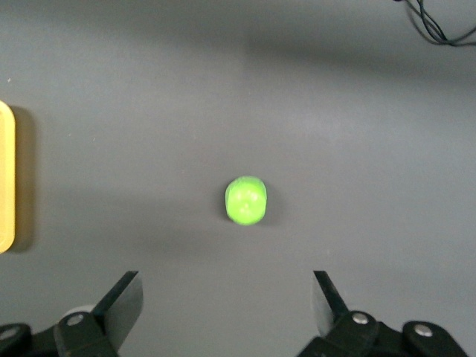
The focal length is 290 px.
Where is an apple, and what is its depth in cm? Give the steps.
Pixel: (245, 201)
Opposite edges: (245, 176), (245, 225)
Size in the image = 225 − 176 = 49 px
True size ≈ 7.9 cm
Distance = focal length × true size ÷ size in the image = 290 × 7.9 ÷ 49 = 46.8 cm
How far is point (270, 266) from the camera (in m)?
0.52
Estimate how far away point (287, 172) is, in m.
0.49
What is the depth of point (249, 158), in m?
0.49
